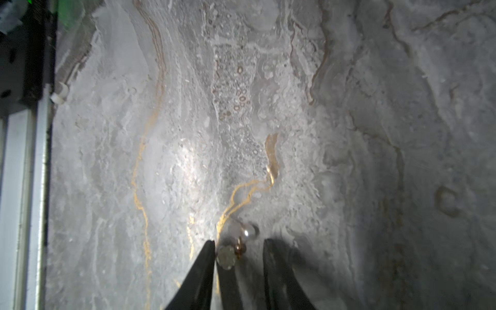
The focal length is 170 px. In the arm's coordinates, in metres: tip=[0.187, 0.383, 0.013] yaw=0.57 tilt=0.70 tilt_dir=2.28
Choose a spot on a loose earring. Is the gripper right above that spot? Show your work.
Loose earring: at (227, 257)
Where the gripper would land: (242, 247)
Error right in the picture ≈ -0.009 m
Error up in the picture ≈ -0.005 m
Picture right, in the arm's axes = (cos(yaw), sin(yaw)) = (cos(0.57), sin(0.57)) = (0.842, 0.540)
Picture up, in the arm's axes = (-sin(yaw), cos(yaw)) = (-0.540, 0.842)
Move = error right × picture right + error up × picture up = -0.009 × (0.842, 0.540) + (-0.005) × (-0.540, 0.842) = (-0.005, -0.009) m
Target = tip + move = (0.187, 0.383) + (-0.005, -0.009) = (0.182, 0.374) m
Distance to move = √((-0.005)² + (-0.009)²) = 0.010 m
Lined up (within 0.02 m)? 0.010 < 0.02, so yes
